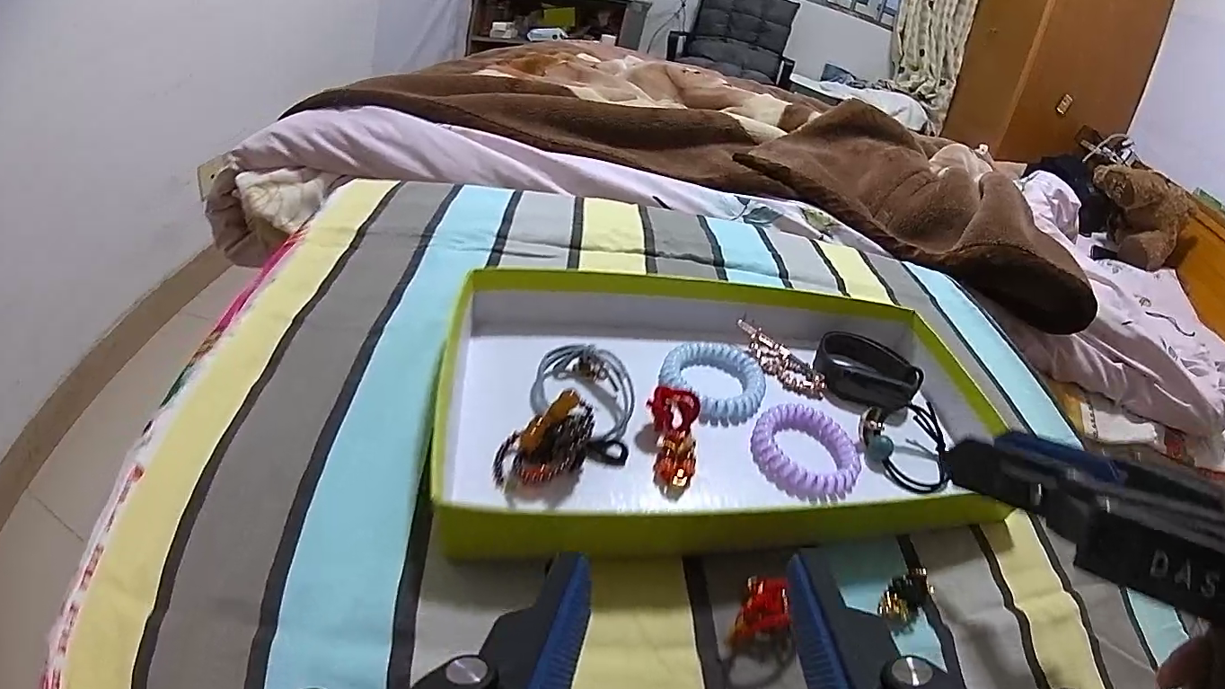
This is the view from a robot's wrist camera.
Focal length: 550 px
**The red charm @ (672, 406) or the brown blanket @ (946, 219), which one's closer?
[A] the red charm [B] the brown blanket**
A

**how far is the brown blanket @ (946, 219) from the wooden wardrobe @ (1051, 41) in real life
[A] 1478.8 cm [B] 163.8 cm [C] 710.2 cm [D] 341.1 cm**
B

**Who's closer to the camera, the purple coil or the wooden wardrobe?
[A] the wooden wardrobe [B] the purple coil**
B

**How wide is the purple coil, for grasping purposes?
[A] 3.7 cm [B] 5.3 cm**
B

